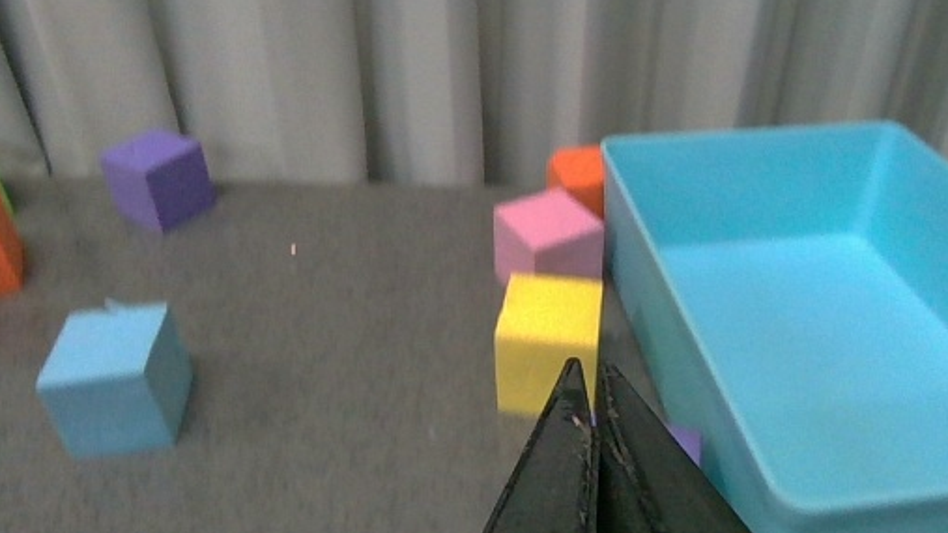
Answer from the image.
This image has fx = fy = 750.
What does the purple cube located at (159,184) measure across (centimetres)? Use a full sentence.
The width of the purple cube located at (159,184) is 7.9 centimetres.
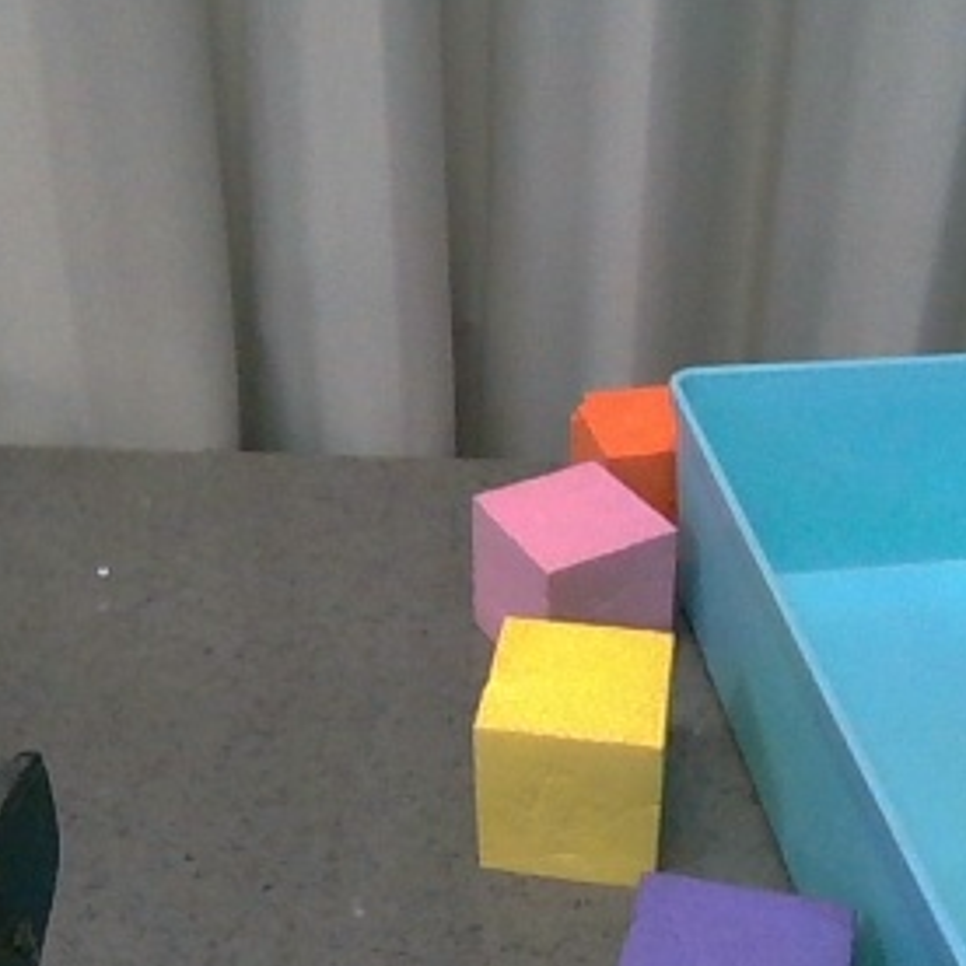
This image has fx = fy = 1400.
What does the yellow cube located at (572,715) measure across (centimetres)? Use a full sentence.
The width of the yellow cube located at (572,715) is 5.8 centimetres.
